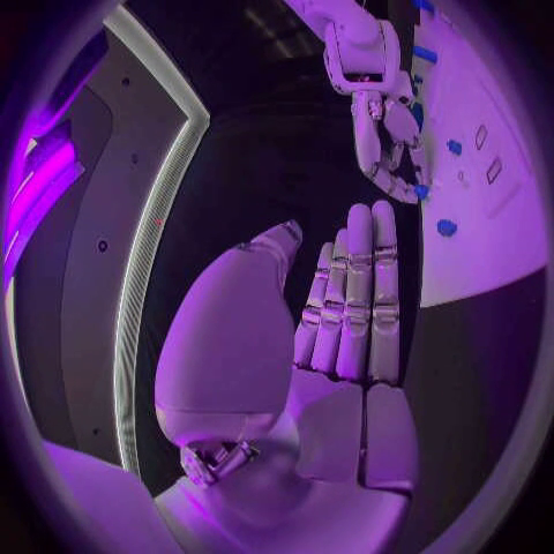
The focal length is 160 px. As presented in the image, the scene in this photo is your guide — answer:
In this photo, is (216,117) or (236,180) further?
(216,117)

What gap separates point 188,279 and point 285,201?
0.690 m

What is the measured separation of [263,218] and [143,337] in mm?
1206

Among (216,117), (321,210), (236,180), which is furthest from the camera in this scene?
(216,117)

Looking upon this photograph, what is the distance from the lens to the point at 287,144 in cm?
86.0

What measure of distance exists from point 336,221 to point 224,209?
0.659m

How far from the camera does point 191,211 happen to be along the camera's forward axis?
1.030m

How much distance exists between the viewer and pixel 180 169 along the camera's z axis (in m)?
1.210

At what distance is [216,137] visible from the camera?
47.10 inches

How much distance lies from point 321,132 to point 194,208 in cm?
97.6

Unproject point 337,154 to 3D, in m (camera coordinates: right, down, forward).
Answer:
(0.316, -0.545, 0.730)

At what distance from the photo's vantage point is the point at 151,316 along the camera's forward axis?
947 millimetres

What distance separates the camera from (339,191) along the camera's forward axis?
68.0 centimetres

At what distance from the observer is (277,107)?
101.1cm

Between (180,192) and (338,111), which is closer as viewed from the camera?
(338,111)

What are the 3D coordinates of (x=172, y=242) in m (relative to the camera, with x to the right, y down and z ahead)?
(-0.831, -0.213, 1.031)

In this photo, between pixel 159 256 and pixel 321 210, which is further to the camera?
pixel 159 256

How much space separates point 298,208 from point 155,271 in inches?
46.36

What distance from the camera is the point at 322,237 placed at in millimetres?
659

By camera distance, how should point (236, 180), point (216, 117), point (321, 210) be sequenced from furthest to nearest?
point (216, 117)
point (236, 180)
point (321, 210)

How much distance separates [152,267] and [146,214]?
1.240ft

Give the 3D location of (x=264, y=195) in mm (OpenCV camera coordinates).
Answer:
(-85, -361, 820)

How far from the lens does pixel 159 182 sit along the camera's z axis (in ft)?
3.529
